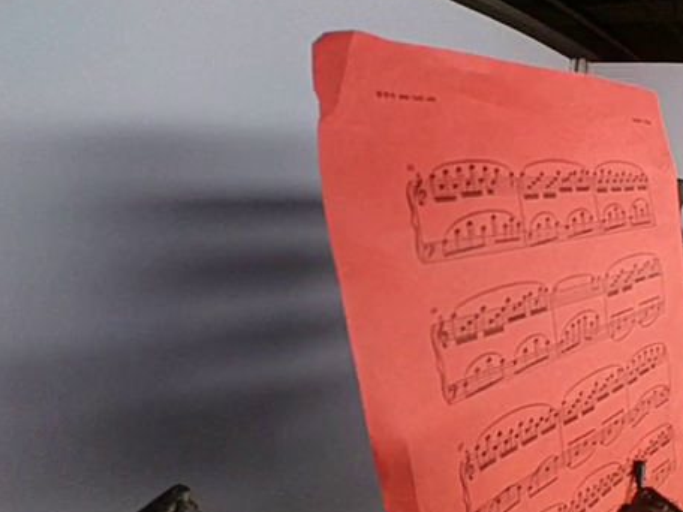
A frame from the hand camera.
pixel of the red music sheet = 514,322
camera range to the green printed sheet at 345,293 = not in view
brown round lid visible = NO
